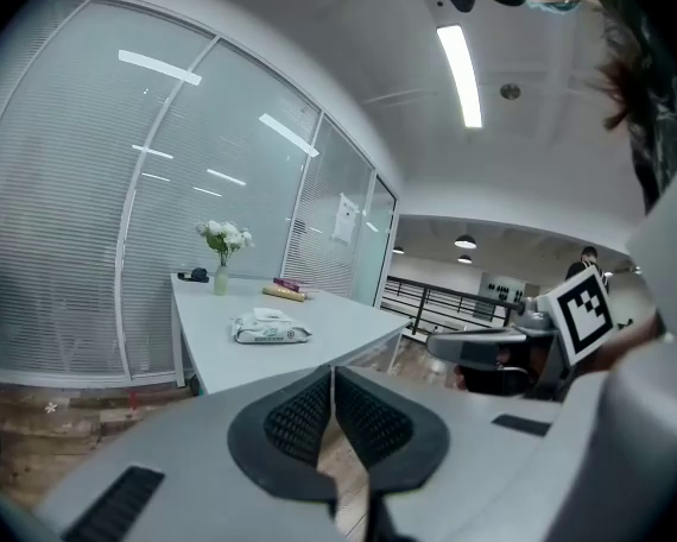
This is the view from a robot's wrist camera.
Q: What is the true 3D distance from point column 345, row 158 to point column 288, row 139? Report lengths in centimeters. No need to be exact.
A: ~79 centimeters
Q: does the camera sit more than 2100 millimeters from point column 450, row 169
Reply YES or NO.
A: YES
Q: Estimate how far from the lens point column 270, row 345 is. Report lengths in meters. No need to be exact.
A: ~0.39 meters
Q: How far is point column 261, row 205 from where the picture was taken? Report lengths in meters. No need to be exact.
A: ~1.22 meters
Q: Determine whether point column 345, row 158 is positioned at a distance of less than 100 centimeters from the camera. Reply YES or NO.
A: NO
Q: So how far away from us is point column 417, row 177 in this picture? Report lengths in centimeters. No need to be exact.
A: ~309 centimeters
